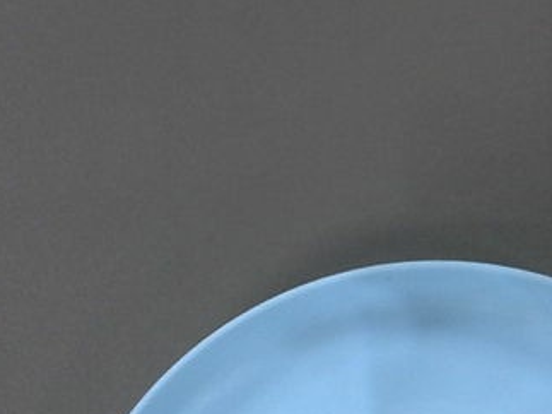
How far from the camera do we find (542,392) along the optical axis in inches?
7.81

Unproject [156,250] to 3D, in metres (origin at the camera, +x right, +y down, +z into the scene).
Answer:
(-0.032, 0.012, 0.217)

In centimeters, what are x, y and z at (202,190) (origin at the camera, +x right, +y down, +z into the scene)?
(-2.0, -0.4, 21.7)

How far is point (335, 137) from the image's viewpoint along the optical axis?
0.214 metres

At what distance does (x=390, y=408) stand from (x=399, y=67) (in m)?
0.090

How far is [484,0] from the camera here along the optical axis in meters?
0.213

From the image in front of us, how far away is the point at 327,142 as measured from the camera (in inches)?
8.42

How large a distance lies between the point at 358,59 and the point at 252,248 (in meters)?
0.059

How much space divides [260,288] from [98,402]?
0.053 metres

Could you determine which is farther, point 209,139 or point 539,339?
point 209,139

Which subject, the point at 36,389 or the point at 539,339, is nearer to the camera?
the point at 539,339

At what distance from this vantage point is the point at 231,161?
0.216 m

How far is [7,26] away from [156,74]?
0.144 feet

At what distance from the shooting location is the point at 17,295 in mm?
220

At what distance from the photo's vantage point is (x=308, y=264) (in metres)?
0.212

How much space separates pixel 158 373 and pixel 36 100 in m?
0.082

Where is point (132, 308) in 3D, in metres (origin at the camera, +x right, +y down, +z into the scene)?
(-0.038, 0.027, 0.216)

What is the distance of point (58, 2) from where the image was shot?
0.225 metres

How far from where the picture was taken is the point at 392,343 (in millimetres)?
203

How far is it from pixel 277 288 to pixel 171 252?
0.099 ft
